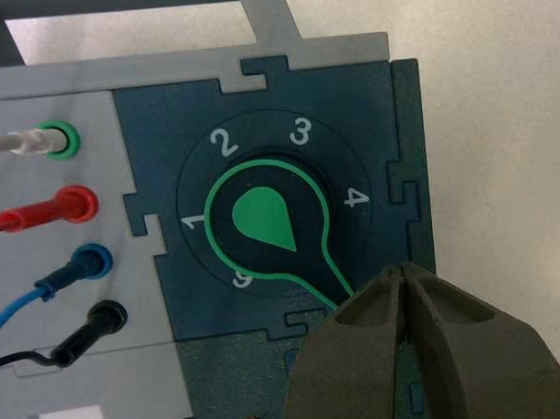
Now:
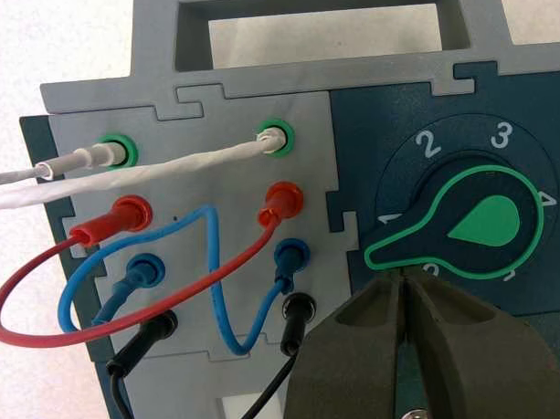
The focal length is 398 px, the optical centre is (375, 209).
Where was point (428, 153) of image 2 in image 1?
[226, 152]
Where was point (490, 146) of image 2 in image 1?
[290, 143]
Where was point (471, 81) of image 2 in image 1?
[262, 77]
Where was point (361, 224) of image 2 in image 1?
[165, 227]
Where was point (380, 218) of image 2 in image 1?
[184, 220]
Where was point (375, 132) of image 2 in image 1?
[166, 132]
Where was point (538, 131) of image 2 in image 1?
[339, 126]
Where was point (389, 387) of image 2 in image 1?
on the gripper
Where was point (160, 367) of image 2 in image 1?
out of view
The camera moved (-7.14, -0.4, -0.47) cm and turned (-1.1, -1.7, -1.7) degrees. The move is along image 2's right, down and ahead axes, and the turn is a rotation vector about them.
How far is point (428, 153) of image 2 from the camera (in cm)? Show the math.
Same point in image 1: (226, 152)
Lens distortion: small
Corrected for the turn = (226, 152) rotated by (1.1, 1.7, 1.7) degrees = (241, 141)
Shift in x = 241 - 428 = -187 px
Pixels from centre = 241 - 375 = -134 px
Depth = (focal length * move right - pixels from centre * move ahead) / shift = (398 * (-7.14) - (-134) * (-0.47)) / (-187) = (-2841.72 - 62.98) / (-187) = -2904.7 / (-187) = 15.5 cm
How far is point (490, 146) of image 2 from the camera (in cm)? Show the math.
Same point in image 1: (290, 143)
Lens distortion: small
Corrected for the turn = (290, 143) rotated by (1.1, 1.7, 1.7) degrees = (304, 133)
Shift in x = 304 - 490 = -186 px
Pixels from centre = 304 - 375 = -71 px
Depth = (focal length * move right - pixels from centre * move ahead) / shift = (398 * (-7.14) - (-71) * (-0.47)) / (-186) = (-2841.72 - 33.37) / (-186) = -2875.09 / (-186) = 15.5 cm
